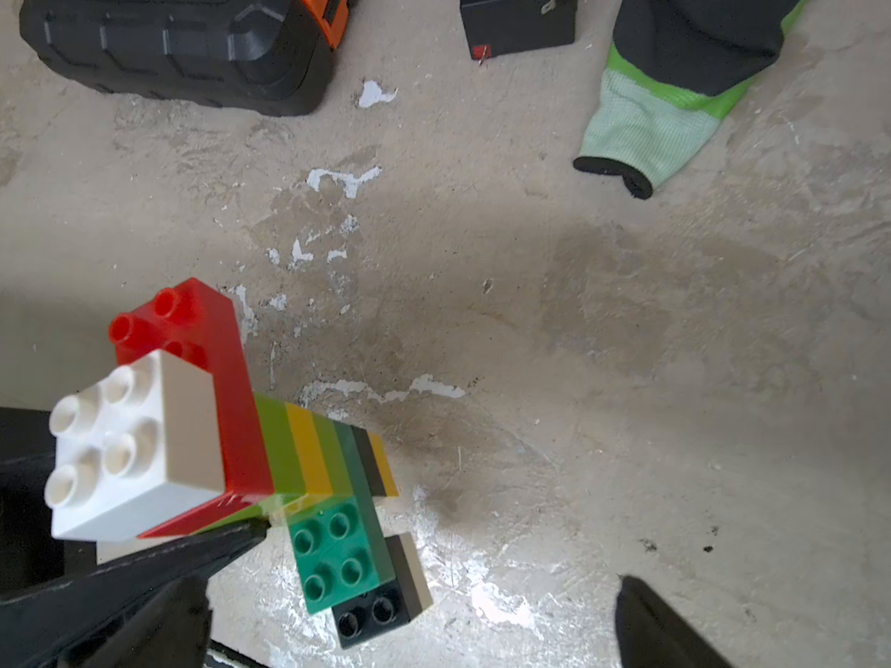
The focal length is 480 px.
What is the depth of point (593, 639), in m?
0.256
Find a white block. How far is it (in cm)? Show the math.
Pixel: (136, 428)
Endpoints: (120, 366), (140, 534)
Size in the image = √((140 - 120)² + (534 - 366)²) = 169 px
True size ≈ 3.9 cm
Distance from the camera = focal length · true size / size in the image = 480 · 3.9 / 169 = 11.1 cm
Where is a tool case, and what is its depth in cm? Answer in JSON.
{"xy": [193, 3], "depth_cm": 33.0}
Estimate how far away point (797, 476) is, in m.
0.241
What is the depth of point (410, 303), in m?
0.324
